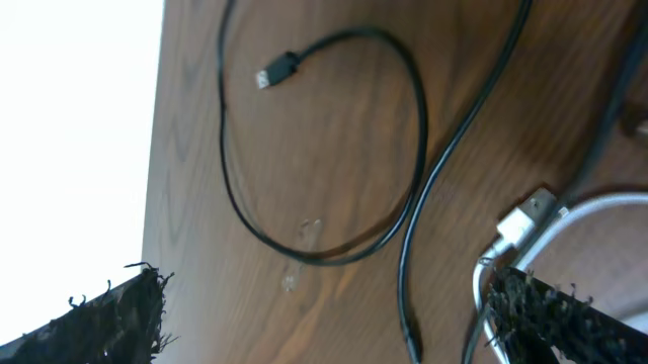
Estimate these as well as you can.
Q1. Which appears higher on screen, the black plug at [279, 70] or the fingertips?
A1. the black plug at [279, 70]

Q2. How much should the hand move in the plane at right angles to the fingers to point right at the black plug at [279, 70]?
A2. left by 3.0 centimetres, up by 4.6 centimetres

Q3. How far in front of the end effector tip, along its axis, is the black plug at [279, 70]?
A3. around 17.2 centimetres

